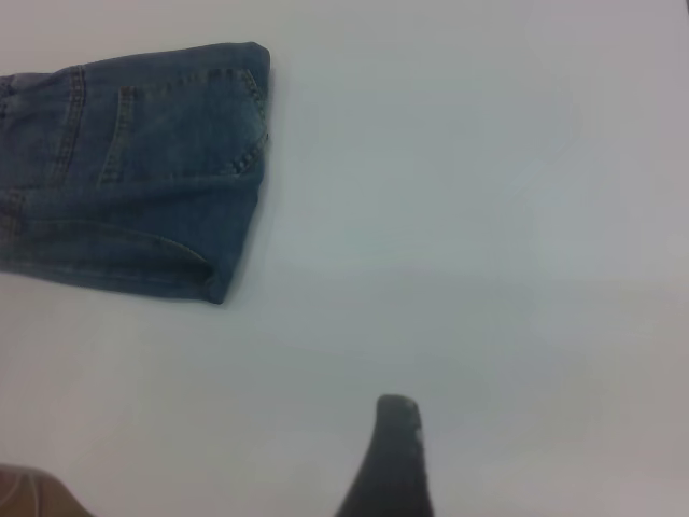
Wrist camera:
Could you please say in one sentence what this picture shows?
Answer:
A folded piece of blue denim clothing, which looks like jeans, lies on a plain white surface.
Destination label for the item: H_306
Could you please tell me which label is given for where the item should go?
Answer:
H_306
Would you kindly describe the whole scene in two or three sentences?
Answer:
A folded blue denim garment rests at the upper left of a pale, mostly empty surface. A blurry dark shape, probably part of the gripper, reaches in from the bottom edge. Part of a brown, rounded object shows in the lower left corner.
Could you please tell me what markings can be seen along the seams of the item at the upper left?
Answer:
Lines of stitching
Is the pants seen at (x=140, y=163) more than 70 centimetres from where the picture was taken? (Y/N)
Answer:
N
